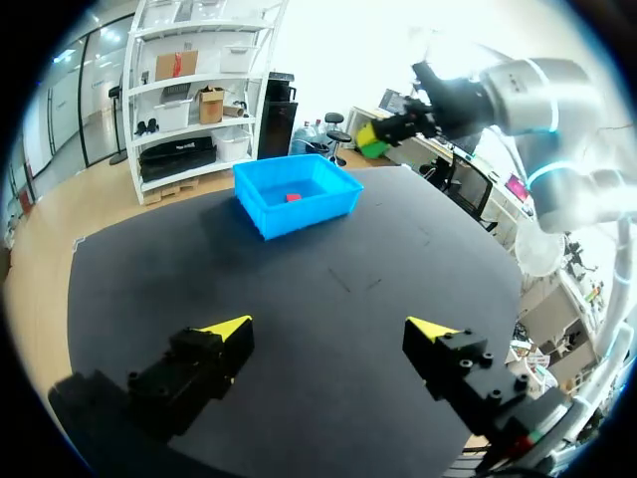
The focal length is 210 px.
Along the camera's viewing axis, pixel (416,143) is 256.5 centimeters out.
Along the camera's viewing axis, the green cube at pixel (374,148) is 27.0 centimeters out.
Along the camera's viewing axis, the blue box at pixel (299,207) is 34.8 centimeters out.
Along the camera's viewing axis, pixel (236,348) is 8.6 centimeters out.
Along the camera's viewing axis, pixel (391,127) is 22.0 centimeters out.
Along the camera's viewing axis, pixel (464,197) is 142.1 centimeters out.
